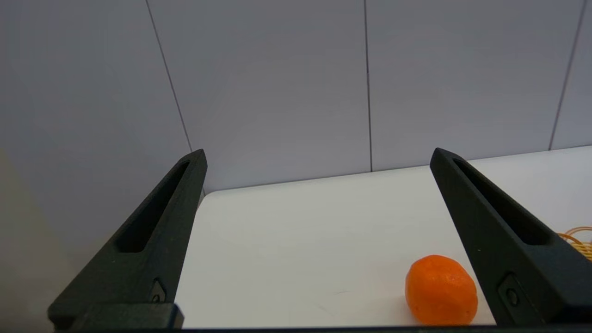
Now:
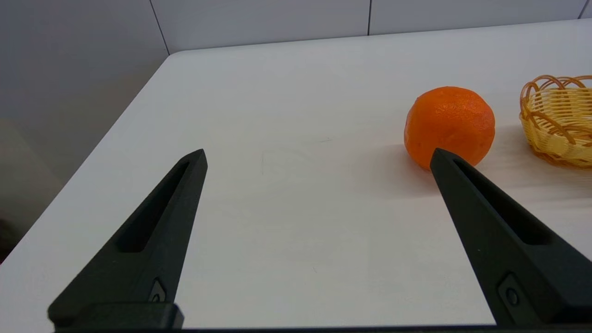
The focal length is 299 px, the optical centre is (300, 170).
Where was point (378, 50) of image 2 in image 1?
[381, 187]
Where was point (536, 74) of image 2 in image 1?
hidden
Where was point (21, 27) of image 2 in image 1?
[92, 180]
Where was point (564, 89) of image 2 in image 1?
hidden
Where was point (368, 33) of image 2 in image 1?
[371, 169]
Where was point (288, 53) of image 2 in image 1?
[305, 192]
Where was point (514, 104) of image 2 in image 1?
hidden
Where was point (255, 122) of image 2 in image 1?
[280, 270]
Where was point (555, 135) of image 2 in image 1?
hidden
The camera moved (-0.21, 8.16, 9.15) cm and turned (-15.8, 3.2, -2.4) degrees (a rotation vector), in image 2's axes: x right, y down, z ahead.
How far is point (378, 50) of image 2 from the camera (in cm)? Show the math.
In image 1: (381, 187)
Lens distortion: small
Corrected for the turn = (381, 187) rotated by (15.8, -3.2, 2.4) degrees = (366, 107)
Disparity in y = 107 - 50 = 57 px
Pixels from centre = 107 - 170 = -63 px
Depth = (focal length * move down - pixels from centre * move ahead) / disparity = (299 * 8.16 - (-63) * 9.15) / 57 = (2439.84 - (-576.45)) / 57 = 3016.29 / 57 = 52.9 cm
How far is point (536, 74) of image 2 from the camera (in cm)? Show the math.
In image 1: hidden, so can't triangulate
Depth: about 41.8 cm
